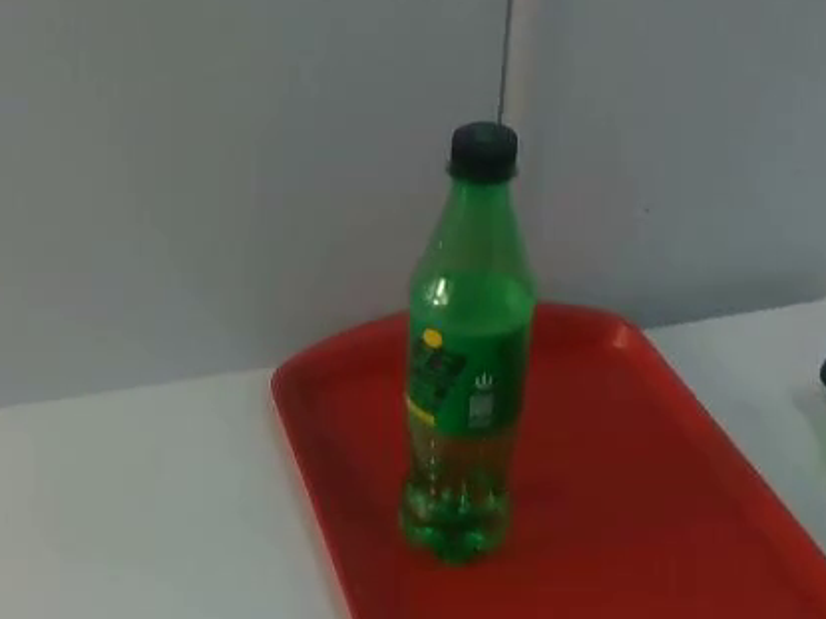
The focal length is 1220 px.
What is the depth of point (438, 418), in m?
0.602
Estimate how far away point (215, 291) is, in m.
0.769
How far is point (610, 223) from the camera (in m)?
0.818
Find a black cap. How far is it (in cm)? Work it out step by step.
Pixel: (484, 146)
Endpoints: (450, 152), (516, 152)
Apparent span = 516 - 450 = 66 px
True span ≈ 2.8 cm
Distance from the camera = focal length * true span / apparent span = 1220 * 2.8 / 66 = 51.8 cm
